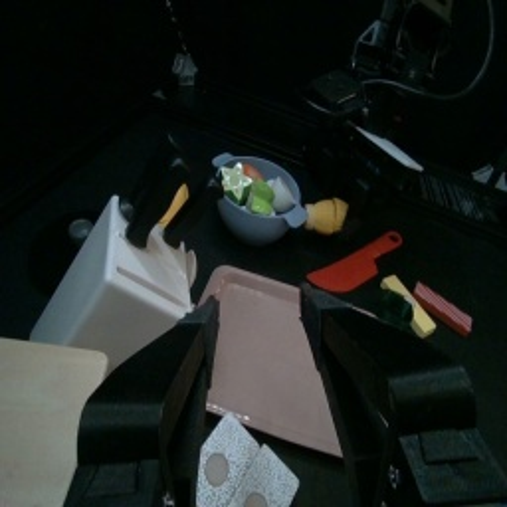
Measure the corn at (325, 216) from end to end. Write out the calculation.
True span: about 5.5 cm
Opposite edges: (307, 216), (345, 216)
Apparent span = 345 - 307 = 38 px
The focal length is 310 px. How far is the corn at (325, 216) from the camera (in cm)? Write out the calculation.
Distance = focal length * true span / apparent span = 310 * 5.5 / 38 = 44.9 cm
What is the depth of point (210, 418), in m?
0.308
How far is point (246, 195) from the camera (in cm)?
46.3
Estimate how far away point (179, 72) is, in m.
0.819
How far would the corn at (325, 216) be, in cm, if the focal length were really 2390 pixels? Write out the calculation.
Distance = focal length * true span / apparent span = 2390 * 5.5 / 38 = 345.9 cm
